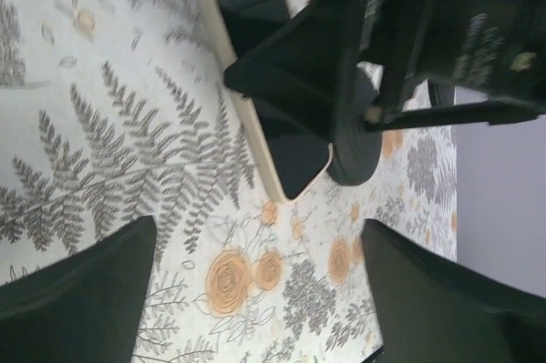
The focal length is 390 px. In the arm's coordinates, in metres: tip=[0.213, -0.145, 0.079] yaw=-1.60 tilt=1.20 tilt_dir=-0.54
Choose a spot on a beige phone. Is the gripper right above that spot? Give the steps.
Beige phone: pixel (209, 7)
Spot straight below the gripper: (147, 220)
Gap right in the picture: about 0.034 m
Gap up in the picture: about 0.122 m
Picture right, in the arm's axes = (cos(yaw), sin(yaw)) = (cos(-1.60), sin(-1.60)) = (-0.029, -1.000)
Picture up, in the arm's axes = (-sin(yaw), cos(yaw)) = (1.000, -0.029)
Move = gap right * picture right + gap up * picture up = 0.034 * (-0.029, -1.000) + 0.122 * (1.000, -0.029) = (0.121, -0.038) m
New position = tip + move = (0.213, -0.145) + (0.121, -0.038) = (0.334, -0.183) m
Distance to move = sqrt(0.121^2 + (-0.038)^2) = 0.127 m
Lined up (within 0.02 m)? 0.127 >= 0.02, so no
